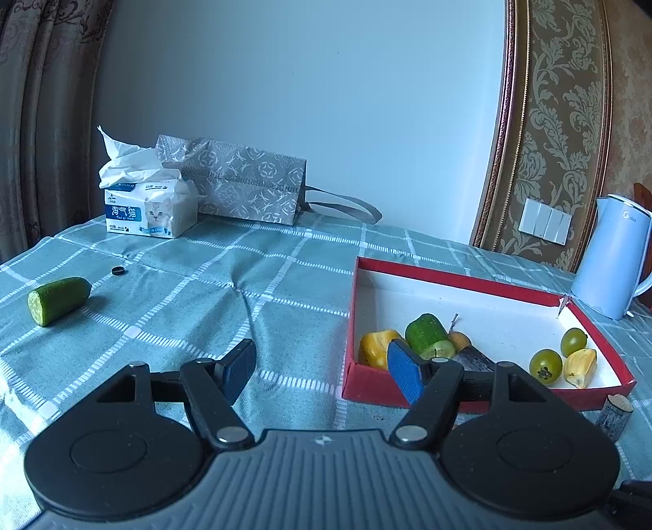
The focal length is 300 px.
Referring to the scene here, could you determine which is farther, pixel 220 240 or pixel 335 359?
pixel 220 240

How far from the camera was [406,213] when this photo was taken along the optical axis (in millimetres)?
765

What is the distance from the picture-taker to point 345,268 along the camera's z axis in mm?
406

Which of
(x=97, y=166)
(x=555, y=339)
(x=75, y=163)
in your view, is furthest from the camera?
(x=97, y=166)

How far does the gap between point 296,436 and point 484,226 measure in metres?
0.75

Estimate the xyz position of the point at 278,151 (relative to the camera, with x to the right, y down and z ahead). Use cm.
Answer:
(-11.7, -31.5, 75.4)

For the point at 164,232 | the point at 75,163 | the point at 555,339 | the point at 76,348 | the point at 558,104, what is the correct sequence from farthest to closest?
1. the point at 75,163
2. the point at 558,104
3. the point at 164,232
4. the point at 555,339
5. the point at 76,348

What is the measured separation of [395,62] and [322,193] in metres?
0.42

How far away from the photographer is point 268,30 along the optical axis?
62.8cm

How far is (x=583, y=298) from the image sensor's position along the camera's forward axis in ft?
1.47

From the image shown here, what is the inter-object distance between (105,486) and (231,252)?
37.0cm

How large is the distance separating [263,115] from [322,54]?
0.23 metres

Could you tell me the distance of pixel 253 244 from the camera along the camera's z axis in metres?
0.43

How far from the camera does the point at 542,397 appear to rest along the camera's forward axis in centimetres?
6.5

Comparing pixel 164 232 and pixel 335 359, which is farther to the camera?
pixel 164 232

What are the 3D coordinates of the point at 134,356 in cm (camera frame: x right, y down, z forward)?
(-14.3, 6.4, 19.3)

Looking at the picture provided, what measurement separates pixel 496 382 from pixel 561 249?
87.3 centimetres

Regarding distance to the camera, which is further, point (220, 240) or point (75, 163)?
point (75, 163)

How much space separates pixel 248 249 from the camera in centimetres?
40.7

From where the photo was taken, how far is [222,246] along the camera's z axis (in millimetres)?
411

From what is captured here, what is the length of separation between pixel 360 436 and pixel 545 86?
2.940 feet

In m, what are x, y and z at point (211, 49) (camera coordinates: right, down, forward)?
(-0.318, -0.635, 0.656)

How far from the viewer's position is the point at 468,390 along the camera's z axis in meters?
0.08
